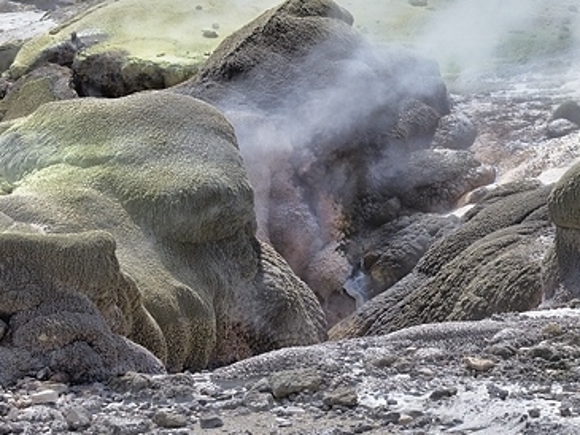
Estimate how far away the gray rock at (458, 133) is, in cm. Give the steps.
Edge pixels: (434, 133), (477, 133)
Physical span ≈ 23.5 cm
Span in pixels = 477 - 434 = 43 px
Focal length ≈ 1560 px
Distance from the camera = focal length * physical span / span in pixels = 1560 * 23.5 / 43 = 852.6 cm
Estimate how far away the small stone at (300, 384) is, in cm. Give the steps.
Edge pixels: (268, 389), (323, 376)
Physical span ≈ 15.2 cm
Span in pixels = sqrt((323 - 268)^2 + (389 - 376)^2) = 57 px
Distance from the camera = focal length * physical span / span in pixels = 1560 * 15.2 / 57 = 416.0 cm
